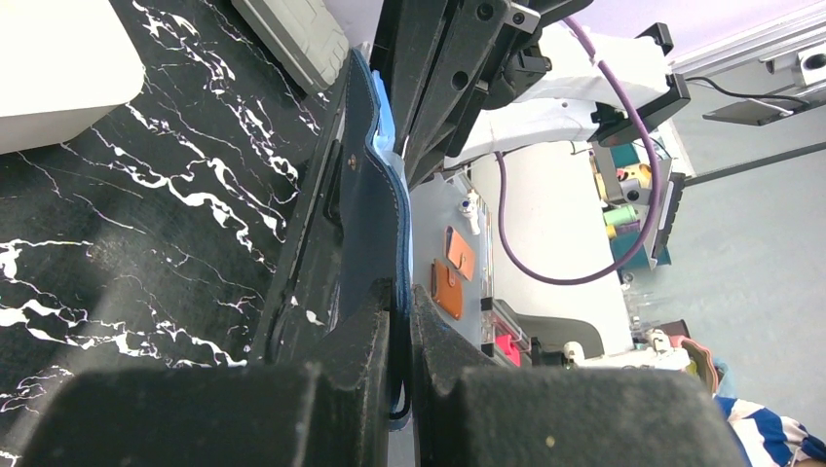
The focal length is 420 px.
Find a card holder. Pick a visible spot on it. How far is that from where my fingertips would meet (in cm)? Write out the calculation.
Where the fingertips would meet: pixel (398, 287), depth ~ 14.9 cm
Card holder: pixel (445, 282), depth ~ 76.3 cm
Ahead = object depth - fingertip depth = 76.3 - 14.9 = 61.4 cm
Right of the fingertips ~ 7.5 cm
Down from the fingertips ~ 6.4 cm
Distance = sqrt(ahead**2 + right**2 + down**2) = sqrt(61.4**2 + 7.5**2 + 6.4**2) = 62.2 cm
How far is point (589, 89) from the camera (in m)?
0.425
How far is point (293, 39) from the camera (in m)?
0.499
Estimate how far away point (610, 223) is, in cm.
275.9
